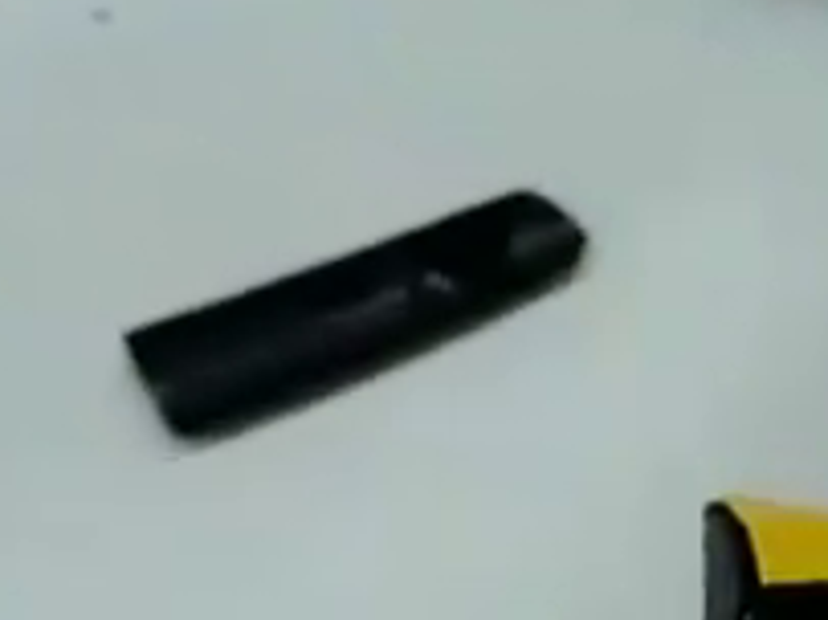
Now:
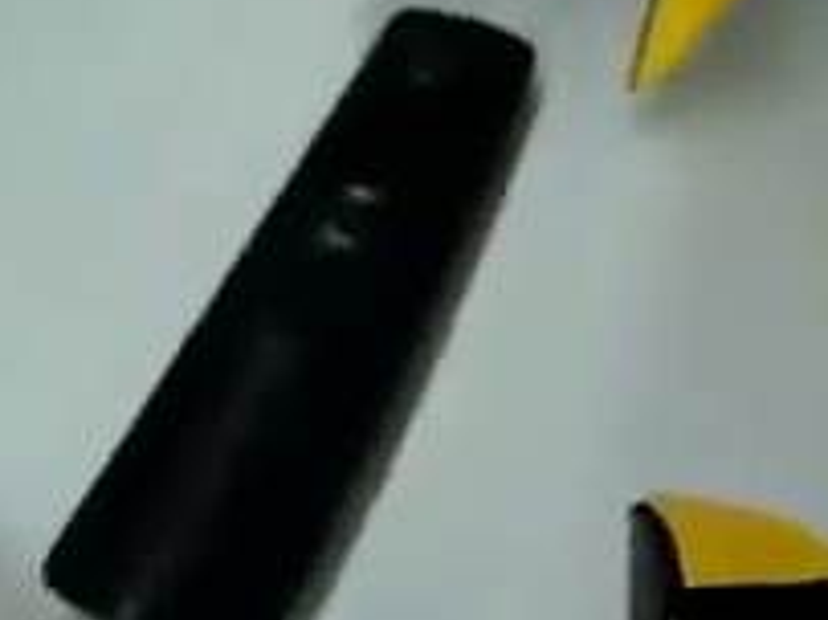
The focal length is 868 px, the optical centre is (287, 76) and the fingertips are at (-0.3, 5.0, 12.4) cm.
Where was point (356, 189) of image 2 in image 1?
[438, 278]
